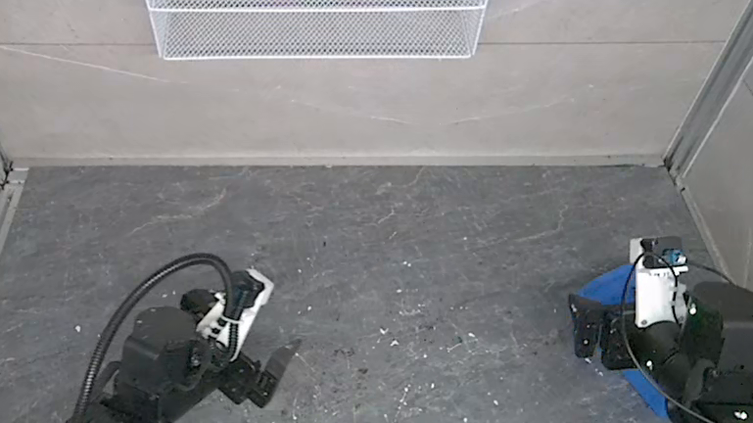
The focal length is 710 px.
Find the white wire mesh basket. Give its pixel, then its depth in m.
(201, 5), 0.959 m
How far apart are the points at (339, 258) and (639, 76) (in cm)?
56.1
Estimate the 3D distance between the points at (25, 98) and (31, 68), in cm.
6.5
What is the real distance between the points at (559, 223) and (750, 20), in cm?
39.7
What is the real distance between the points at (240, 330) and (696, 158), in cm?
93.7
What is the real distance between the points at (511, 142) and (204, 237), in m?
0.56
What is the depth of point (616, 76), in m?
1.14
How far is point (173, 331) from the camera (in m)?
0.66
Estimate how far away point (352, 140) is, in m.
1.24
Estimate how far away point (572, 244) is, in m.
1.13
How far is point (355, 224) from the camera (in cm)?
114.8
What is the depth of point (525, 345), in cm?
100.8
